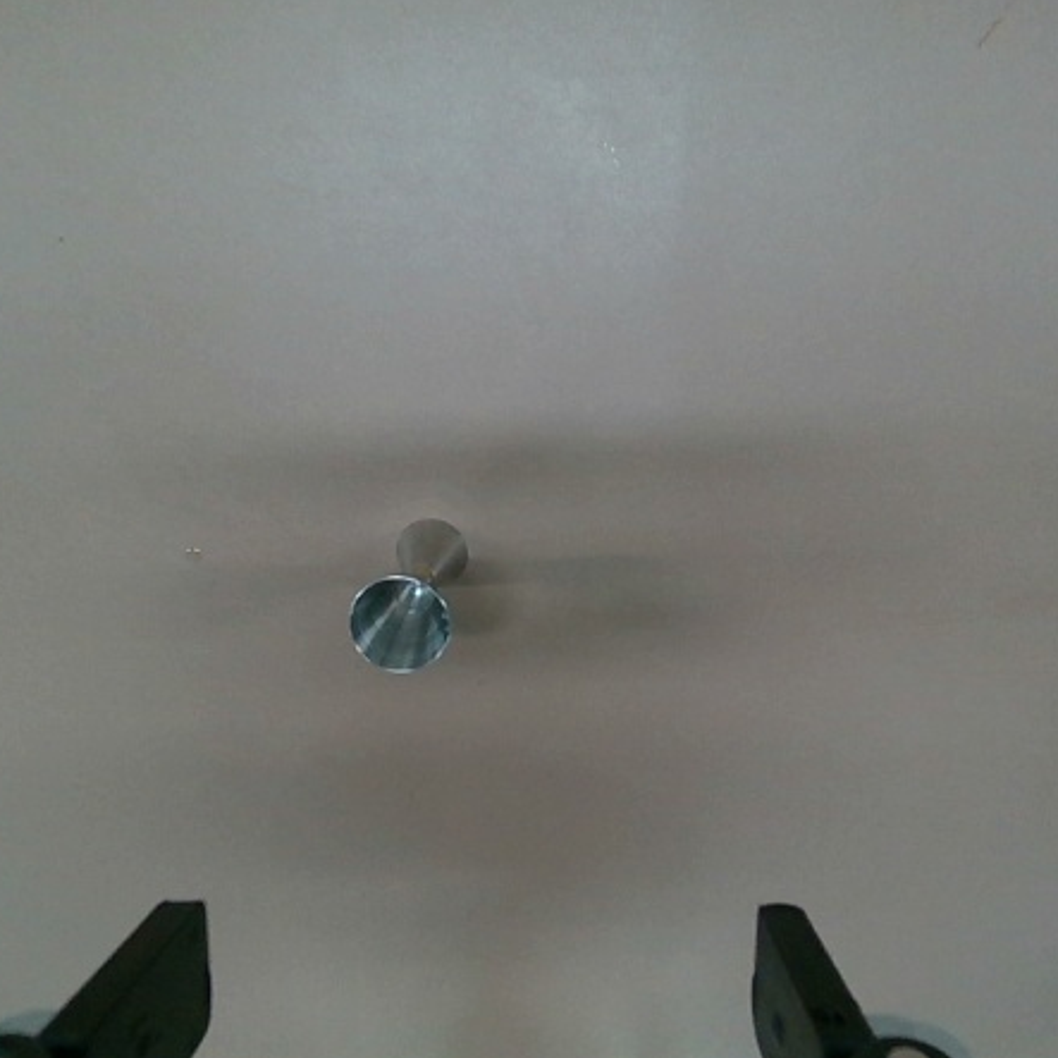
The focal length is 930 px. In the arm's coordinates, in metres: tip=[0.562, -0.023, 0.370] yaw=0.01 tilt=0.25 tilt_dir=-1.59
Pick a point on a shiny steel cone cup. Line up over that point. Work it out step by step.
Shiny steel cone cup: at (411, 619)
Going straight down, the gripper lands at: (531, 455)
Offset right in the image ≈ -0.055 m
Offset up in the image ≈ -0.052 m
Image right, in the arm's axes = (cos(yaw), sin(yaw)) = (cos(0.01), sin(0.01)) = (1.000, 0.010)
Image up, in the arm's axes = (-sin(yaw), cos(yaw)) = (-0.010, 1.000)
Move = offset right * image right + offset up * image up = -0.055 * (1.000, 0.010) + (-0.052) * (-0.010, 1.000) = (-0.054, -0.053) m
New position = tip + move = (0.562, -0.023) + (-0.054, -0.053) = (0.508, -0.076) m
Distance to move = sqrt((-0.054)^2 + (-0.053)^2) = 0.076 m
Lined up already (within 0.02 m)? 0.076 >= 0.02, so no
